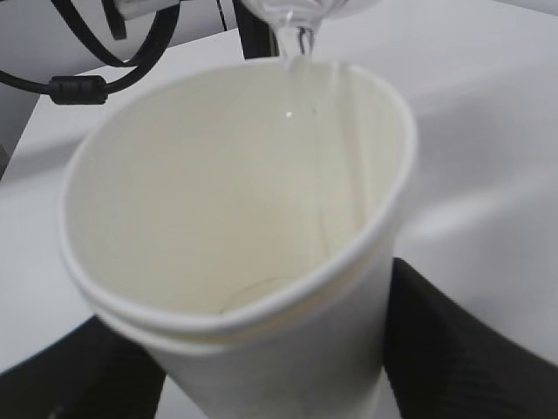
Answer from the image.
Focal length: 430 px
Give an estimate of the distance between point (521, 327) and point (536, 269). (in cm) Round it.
The distance is about 4 cm.
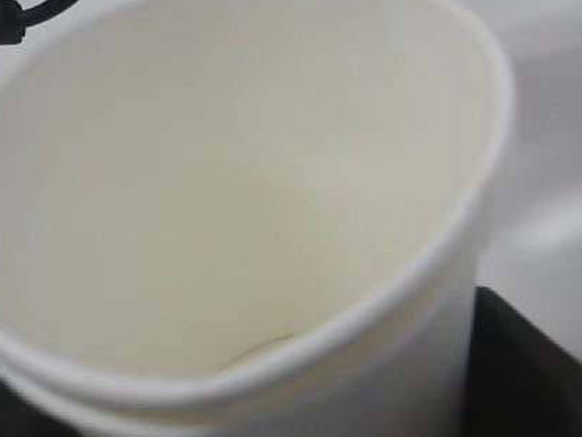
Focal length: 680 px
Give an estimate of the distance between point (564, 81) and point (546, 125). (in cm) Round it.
The distance is about 4 cm.
